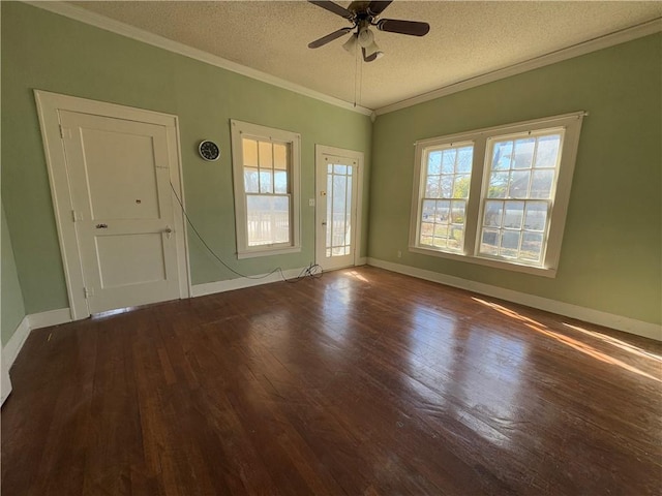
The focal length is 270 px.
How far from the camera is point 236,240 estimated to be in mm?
3734

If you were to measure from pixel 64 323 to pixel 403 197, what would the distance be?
4.77 meters

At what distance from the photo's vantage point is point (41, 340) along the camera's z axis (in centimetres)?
240

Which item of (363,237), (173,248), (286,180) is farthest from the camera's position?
(363,237)

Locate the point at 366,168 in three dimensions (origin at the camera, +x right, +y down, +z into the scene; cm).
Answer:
(69, -153, 518)

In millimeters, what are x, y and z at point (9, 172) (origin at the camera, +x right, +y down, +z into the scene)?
(-2830, -670, 2359)

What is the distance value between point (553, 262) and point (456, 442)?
2.77 metres

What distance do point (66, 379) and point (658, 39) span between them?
223 inches

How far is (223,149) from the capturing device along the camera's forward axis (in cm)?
346

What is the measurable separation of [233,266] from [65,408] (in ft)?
7.48

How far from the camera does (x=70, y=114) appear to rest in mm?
2547

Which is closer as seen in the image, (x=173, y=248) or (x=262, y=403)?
(x=262, y=403)

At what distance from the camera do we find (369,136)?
5105 millimetres

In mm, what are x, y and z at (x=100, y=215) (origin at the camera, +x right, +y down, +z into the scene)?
(-2401, -340, 2793)

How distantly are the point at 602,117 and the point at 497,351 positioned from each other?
8.79ft

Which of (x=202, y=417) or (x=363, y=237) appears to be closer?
(x=202, y=417)

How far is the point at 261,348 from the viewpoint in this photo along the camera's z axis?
233 centimetres

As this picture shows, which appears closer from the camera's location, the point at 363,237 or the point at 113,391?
the point at 113,391

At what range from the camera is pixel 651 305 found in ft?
8.71

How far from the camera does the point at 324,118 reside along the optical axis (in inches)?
173

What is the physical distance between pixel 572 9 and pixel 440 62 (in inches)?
47.7

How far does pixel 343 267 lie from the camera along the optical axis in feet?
17.1

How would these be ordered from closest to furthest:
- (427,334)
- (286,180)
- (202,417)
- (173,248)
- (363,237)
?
(202,417), (427,334), (173,248), (286,180), (363,237)
